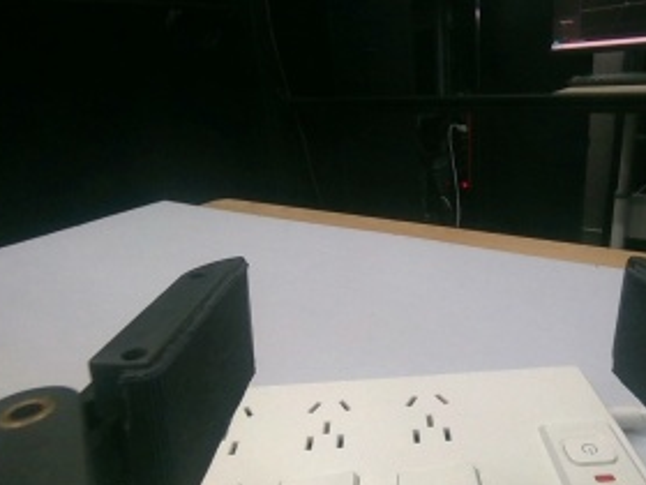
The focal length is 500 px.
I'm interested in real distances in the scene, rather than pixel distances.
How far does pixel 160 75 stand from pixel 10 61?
0.274 meters

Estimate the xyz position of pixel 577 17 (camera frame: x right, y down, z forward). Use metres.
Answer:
(0.784, -0.693, 1.470)

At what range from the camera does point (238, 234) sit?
590 millimetres

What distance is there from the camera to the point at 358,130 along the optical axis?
5.959 feet

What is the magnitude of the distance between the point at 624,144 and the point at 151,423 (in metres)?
1.940

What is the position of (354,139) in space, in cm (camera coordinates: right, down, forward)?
(11.7, -36.8, 180.9)

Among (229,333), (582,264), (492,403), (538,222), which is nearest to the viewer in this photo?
(229,333)

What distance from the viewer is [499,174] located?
2.063 metres

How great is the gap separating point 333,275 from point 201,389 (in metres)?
0.368

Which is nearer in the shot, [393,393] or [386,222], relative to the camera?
[393,393]

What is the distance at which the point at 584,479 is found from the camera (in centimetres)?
16.6

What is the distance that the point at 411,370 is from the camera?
290 millimetres

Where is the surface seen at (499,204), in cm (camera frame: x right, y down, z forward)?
(76.1, -16.4, 209.0)

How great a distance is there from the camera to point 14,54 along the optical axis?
86.5 centimetres

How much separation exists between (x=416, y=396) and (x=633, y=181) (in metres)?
1.913

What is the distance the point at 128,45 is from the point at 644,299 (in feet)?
3.580

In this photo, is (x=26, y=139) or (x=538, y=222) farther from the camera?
(x=538, y=222)

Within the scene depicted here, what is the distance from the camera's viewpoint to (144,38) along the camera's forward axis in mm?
1035

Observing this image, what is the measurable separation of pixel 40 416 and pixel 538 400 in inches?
8.16

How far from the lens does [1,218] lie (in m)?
0.866

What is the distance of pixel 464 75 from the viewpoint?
191.6cm

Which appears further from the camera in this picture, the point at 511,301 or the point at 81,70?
the point at 81,70

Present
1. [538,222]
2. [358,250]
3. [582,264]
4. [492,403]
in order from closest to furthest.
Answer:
[492,403] < [582,264] < [358,250] < [538,222]
